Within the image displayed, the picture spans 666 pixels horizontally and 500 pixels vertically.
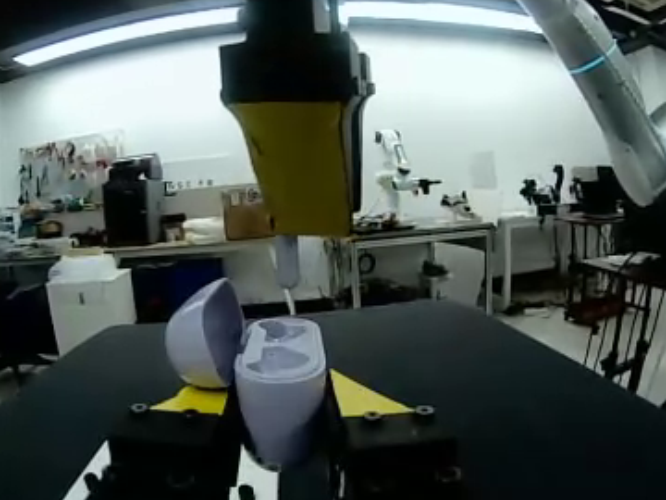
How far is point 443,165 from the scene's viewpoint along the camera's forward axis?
126.63 inches

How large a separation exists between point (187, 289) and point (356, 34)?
257.5 centimetres

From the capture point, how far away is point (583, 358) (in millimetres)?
1890

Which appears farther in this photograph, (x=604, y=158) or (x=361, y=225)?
(x=604, y=158)

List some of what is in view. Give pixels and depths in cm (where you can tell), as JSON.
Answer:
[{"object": "open earbud case", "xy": [271, 382], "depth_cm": 11.3}, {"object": "small pale earbud", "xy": [283, 263]}]

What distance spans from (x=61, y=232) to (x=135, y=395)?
3273 mm

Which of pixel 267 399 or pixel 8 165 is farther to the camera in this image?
pixel 8 165

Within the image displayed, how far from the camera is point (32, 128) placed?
2762mm

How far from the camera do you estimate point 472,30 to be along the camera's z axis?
319.9 cm

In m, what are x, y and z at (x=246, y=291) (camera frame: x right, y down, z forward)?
(-0.700, 0.346, 3.142)

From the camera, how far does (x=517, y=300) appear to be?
125.17 inches

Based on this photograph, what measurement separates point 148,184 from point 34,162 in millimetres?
1527

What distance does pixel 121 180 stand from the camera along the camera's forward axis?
2.476m

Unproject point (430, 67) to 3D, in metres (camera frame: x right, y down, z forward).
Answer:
(0.909, -1.610, 3.166)

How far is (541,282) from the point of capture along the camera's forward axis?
3.482 m

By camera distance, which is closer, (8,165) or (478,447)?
(478,447)

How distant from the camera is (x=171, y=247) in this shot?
244.2 centimetres

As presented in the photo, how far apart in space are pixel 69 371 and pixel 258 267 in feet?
8.821
